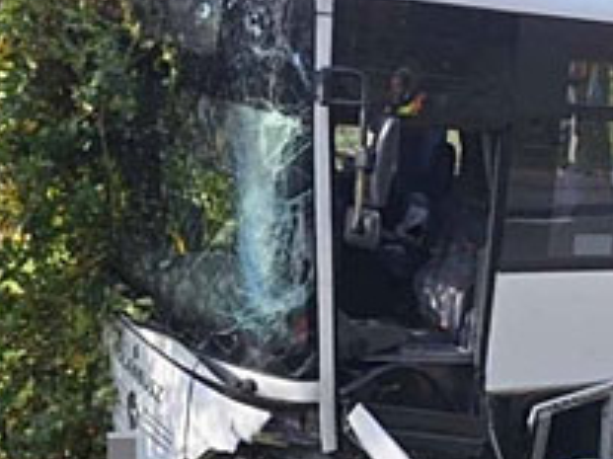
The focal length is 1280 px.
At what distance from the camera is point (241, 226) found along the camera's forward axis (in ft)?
18.7

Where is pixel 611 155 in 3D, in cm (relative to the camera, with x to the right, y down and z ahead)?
(144, -36, 597)

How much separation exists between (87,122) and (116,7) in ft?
1.97

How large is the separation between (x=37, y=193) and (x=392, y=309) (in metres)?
2.01

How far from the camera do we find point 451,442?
5681mm

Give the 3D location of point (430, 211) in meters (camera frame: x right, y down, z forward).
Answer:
(0.61, -0.09, 6.23)

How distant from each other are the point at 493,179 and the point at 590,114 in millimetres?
576

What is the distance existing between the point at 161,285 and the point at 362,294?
99 cm

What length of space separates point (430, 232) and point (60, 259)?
2086mm

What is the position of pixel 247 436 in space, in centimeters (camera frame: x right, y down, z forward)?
(-25, 87, 541)

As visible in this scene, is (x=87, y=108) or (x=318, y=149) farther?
(x=87, y=108)

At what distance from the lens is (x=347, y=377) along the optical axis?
17.9 feet

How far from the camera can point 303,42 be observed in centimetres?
528

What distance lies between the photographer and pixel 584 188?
5918 millimetres

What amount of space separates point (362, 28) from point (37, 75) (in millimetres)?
2138

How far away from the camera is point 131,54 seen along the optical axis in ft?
21.4

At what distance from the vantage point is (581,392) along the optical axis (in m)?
6.01

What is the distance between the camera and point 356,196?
5.16 m

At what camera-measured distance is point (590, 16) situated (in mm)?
5863

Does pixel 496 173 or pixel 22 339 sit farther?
pixel 22 339
